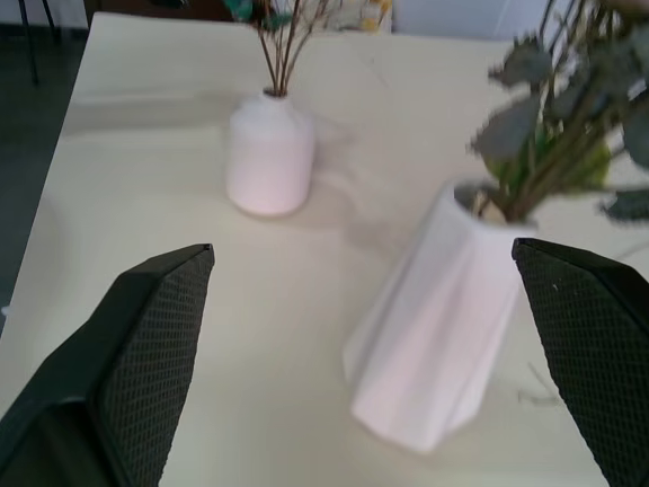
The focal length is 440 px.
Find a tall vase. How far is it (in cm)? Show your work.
Pixel: (439, 324)
Edge pixels: (389, 281), (499, 349)
Size in the image = sqrt((499 - 389)^2 + (349 - 281)^2) = 129 px
Actual size: about 5.6 cm
Depth = focal length * actual size / size in the image = 440 * 5.6 / 129 = 19.1 cm
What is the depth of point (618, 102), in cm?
13.3
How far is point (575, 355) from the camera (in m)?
0.079
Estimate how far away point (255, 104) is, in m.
0.297
